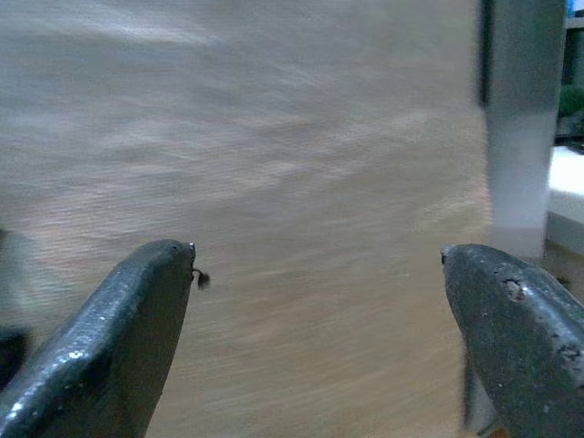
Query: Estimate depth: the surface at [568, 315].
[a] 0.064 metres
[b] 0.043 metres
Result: [a]
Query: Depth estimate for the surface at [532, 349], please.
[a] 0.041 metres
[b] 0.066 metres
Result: [b]
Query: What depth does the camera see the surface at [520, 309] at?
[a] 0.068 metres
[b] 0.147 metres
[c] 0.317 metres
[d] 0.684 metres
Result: [a]
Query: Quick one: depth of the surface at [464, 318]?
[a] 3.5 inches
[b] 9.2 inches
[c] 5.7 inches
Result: [a]
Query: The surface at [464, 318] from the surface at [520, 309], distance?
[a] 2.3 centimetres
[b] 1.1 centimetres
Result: [a]
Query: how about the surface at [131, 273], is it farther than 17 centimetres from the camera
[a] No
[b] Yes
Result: [a]
